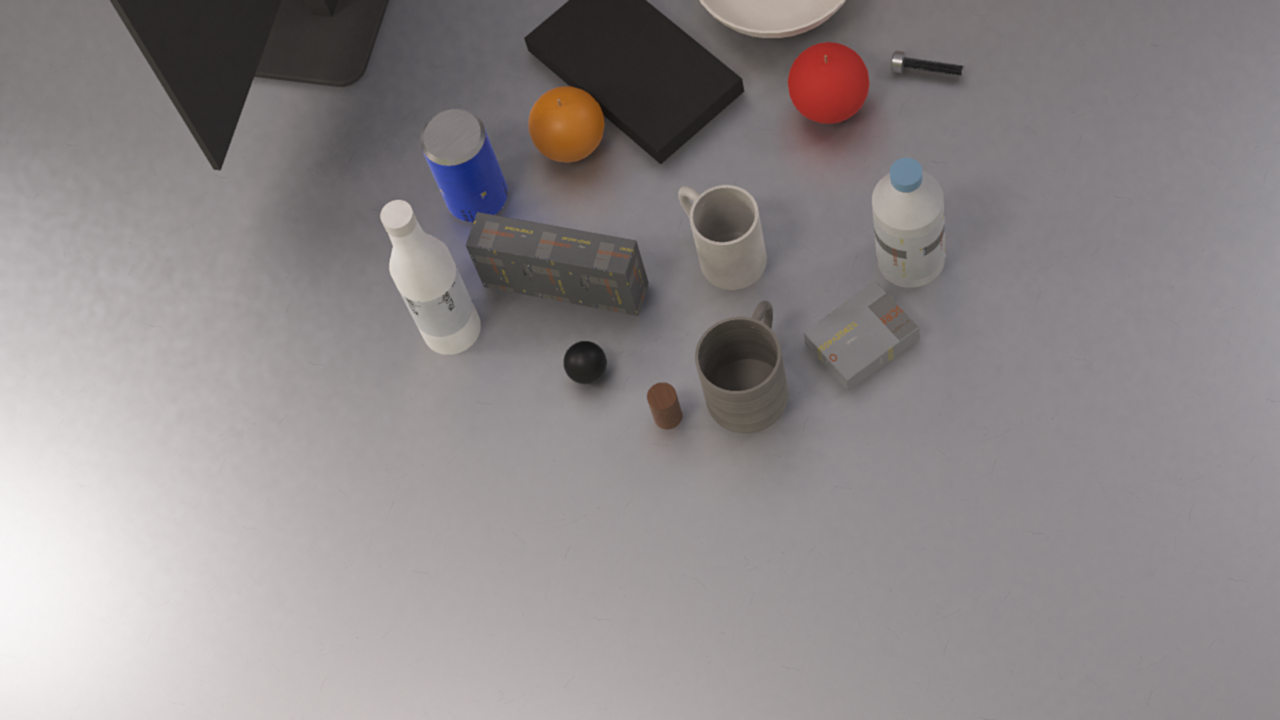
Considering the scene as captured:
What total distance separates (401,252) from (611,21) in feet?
1.397

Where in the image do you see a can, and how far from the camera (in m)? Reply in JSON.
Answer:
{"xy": [464, 164], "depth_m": 2.109}

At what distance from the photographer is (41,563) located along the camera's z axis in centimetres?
210.9

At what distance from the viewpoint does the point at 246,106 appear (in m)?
2.319

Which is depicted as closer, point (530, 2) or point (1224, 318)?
point (1224, 318)

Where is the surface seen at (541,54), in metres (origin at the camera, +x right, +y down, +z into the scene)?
(-0.105, -0.325, 2.268)

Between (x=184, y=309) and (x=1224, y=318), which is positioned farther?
(x=184, y=309)

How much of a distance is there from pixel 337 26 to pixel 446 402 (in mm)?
480

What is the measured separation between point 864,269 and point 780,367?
0.181 meters

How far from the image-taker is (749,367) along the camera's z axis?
2.089m

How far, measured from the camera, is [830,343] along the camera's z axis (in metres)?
2.064

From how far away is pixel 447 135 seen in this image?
211.7 cm

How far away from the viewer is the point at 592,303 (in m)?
2.139

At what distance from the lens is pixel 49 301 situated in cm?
224.4

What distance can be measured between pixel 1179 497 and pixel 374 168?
2.932 ft

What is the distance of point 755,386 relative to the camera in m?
2.079

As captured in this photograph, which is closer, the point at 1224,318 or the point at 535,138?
the point at 1224,318

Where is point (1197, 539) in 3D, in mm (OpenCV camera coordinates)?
(510, 164, 1952)

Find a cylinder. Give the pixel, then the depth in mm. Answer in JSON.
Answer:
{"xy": [664, 405], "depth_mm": 2037}
